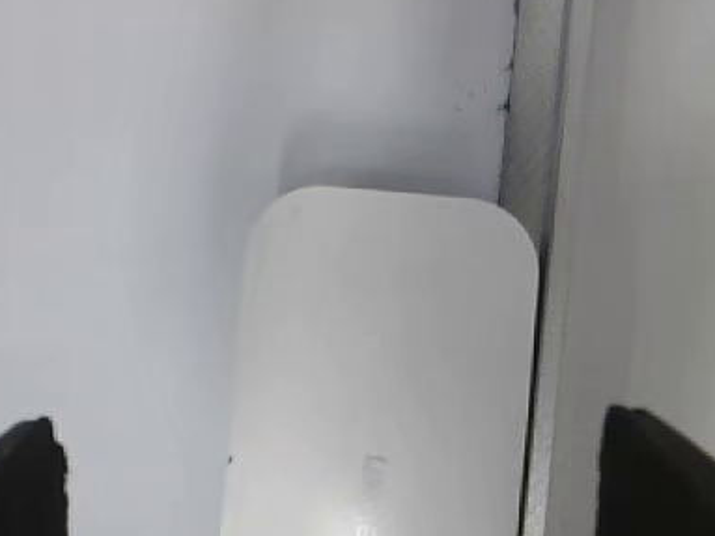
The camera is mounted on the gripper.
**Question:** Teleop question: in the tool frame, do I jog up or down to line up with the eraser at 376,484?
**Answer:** Down.

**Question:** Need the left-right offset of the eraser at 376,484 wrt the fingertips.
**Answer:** Right by 1.2cm.

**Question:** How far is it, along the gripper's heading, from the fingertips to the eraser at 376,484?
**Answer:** 7.1cm.

